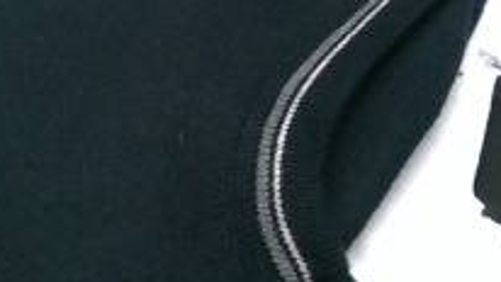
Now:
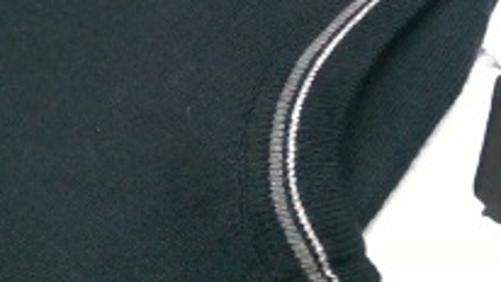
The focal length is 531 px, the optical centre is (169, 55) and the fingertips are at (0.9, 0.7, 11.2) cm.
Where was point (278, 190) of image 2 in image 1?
[264, 212]
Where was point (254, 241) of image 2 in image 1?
[241, 261]
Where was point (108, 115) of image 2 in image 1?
[105, 143]
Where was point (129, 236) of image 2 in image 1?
[124, 258]
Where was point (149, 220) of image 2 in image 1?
[143, 242]
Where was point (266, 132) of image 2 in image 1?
[252, 157]
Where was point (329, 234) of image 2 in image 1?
[312, 253]
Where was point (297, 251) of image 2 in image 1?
[282, 270]
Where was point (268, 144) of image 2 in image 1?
[255, 169]
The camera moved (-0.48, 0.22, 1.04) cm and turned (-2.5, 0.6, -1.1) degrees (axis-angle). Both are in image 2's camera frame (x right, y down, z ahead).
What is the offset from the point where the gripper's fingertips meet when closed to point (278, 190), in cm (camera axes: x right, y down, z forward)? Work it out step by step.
In image 1: (264, 212)
Lens distortion: small
Without the rotation = (264, 212) rotated by (2.5, -0.6, 1.1) degrees = (254, 189)
Parallax in x = 254 - 278 = -24 px
Pixels from centre = 254 - 169 = 85 px
Depth = (focal length * move right - pixels from centre * move ahead) / parallax = (531 * (-0.48) - 85 * 1.04) / (-24) = (-254.88 - 88.4) / (-24) = -343.28 / (-24) = 14.3 cm
Right of the camera = (x - centre x) * depth / focal length = (278 - 169) * 14.3 / 531 = 2.9 cm
Down from the camera = (y - centre y) * depth / focal length = (190 - 55) * 14.3 / 531 = 3.6 cm
From the fingertips = (right, down, depth) - fingertips = (2.9, 3.6, 14.3) - (0.9, 0.7, 11.2) = (2.0, 2.9, 3.1) cm
Between the fingers? no
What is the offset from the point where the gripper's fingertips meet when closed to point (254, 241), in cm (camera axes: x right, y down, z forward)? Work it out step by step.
In image 1: (241, 261)
Lens distortion: small
Without the rotation = (241, 261) rotated by (2.5, -0.6, 1.1) degrees = (231, 236)
Parallax in x = 231 - 254 = -23 px
Pixels from centre = 231 - 169 = 62 px
Depth = (focal length * move right - pixels from centre * move ahead) / parallax = (531 * (-0.48) - 62 * 1.04) / (-23) = (-254.88 - 64.48) / (-23) = -319.36 / (-23) = 13.9 cm
Right of the camera = (x - centre x) * depth / focal length = (254 - 169) * 13.9 / 531 = 2.2 cm
Down from the camera = (y - centre y) * depth / focal length = (241 - 55) * 13.9 / 531 = 4.9 cm
From the fingertips = (right, down, depth) - fingertips = (2.2, 4.9, 13.9) - (0.9, 0.7, 11.2) = (1.3, 4.2, 2.7) cm
Between the fingers? no
